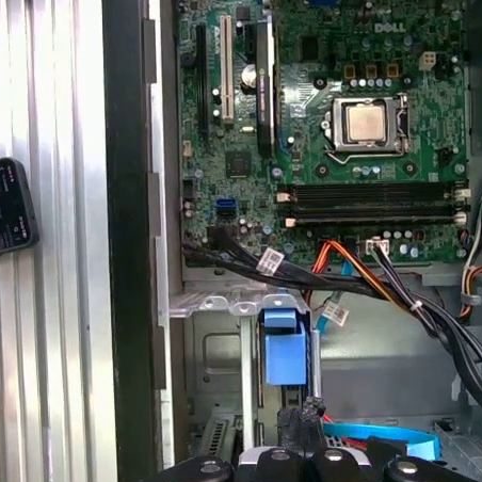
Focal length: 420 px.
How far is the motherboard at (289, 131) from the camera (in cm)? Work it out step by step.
Physical size ≈ 24.5 cm
Edges: (180, 133), (466, 130)
Apparent size = sqrt((466 - 180)^2 + (133 - 130)^2) = 286 px
Depth = focal length * physical size / apparent size = 420 * 24.5 / 286 = 36.0 cm
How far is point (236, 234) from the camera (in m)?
0.35
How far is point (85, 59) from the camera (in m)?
0.37
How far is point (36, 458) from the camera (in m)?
0.38
